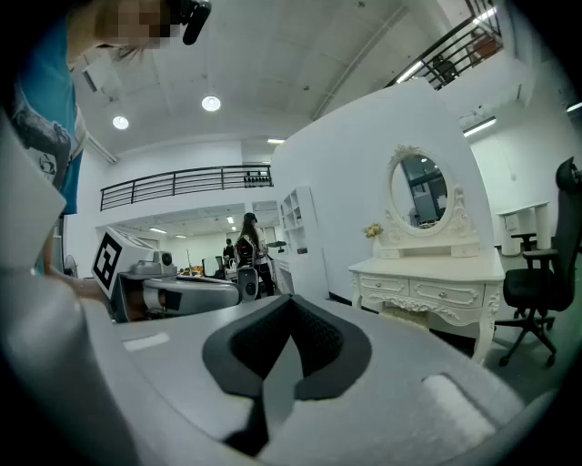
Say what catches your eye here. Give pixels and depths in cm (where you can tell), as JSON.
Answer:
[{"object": "table", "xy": [426, 283]}, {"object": "stool", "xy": [409, 314], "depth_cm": 64.6}]

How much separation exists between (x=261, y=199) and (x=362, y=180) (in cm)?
321.7

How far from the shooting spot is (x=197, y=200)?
335.2 centimetres

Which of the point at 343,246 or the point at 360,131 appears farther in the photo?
the point at 343,246

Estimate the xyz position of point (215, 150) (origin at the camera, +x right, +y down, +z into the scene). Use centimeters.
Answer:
(-249.3, -256.0, 374.1)

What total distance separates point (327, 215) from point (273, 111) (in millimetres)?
4564

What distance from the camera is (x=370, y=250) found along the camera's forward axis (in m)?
1.267

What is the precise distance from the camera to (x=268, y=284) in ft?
6.733

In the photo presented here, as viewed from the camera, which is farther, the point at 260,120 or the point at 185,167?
the point at 260,120

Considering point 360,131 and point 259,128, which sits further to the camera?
point 259,128

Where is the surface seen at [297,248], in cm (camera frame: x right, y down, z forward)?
(10.8, 35.4, 266.1)

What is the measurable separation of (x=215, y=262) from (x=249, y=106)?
473.7cm

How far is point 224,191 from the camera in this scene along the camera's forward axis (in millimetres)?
3645

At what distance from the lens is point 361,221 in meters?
1.331

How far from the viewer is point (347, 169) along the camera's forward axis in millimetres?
1379

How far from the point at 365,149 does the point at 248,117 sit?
443.0 centimetres

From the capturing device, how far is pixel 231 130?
3.707 metres

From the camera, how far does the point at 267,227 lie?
4.516m
